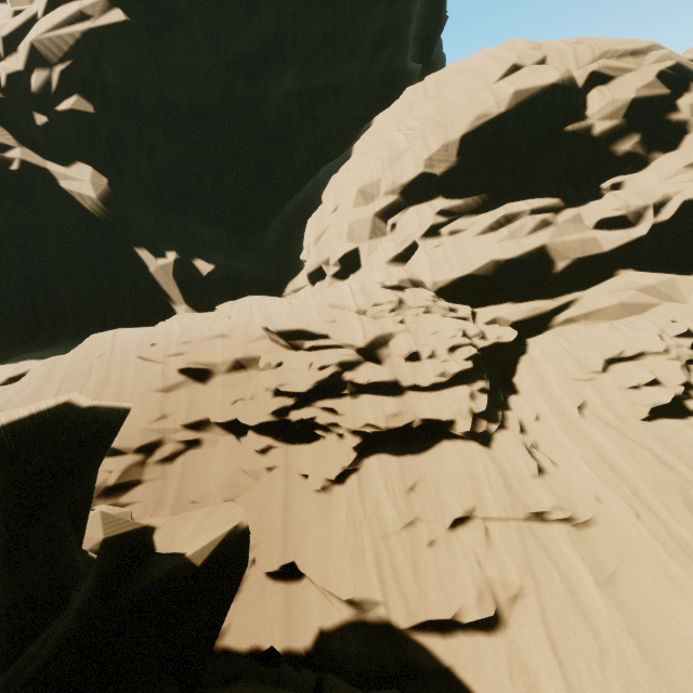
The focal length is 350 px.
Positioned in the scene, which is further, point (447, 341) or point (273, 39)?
point (273, 39)

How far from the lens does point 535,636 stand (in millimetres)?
6734

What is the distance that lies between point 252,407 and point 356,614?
607 centimetres

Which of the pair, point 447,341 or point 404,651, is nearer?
point 404,651

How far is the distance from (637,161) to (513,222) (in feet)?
20.0

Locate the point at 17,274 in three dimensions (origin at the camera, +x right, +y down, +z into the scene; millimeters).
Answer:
(-17991, -3942, 18969)

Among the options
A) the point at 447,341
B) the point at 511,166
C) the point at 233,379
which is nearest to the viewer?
the point at 447,341

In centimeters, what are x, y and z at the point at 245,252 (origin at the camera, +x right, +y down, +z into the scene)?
(-672, -621, 2298)

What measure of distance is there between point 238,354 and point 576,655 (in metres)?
11.1

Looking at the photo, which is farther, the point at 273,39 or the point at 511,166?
the point at 273,39

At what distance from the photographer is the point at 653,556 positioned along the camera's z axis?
23.6ft

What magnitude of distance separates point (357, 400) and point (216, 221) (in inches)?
756

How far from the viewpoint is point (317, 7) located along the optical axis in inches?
875

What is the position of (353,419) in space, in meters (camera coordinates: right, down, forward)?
(0.19, 1.98, 9.40)

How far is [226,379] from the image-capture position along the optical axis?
39.1 ft

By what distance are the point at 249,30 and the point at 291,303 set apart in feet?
65.0

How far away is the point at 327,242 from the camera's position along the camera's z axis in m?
16.9

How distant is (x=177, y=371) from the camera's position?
39.7 feet

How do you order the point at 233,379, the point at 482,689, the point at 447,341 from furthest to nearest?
the point at 233,379, the point at 447,341, the point at 482,689

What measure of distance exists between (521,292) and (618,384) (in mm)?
4528

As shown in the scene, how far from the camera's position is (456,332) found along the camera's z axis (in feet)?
37.5

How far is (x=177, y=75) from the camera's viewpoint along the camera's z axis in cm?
2122

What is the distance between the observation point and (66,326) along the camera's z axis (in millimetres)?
19266
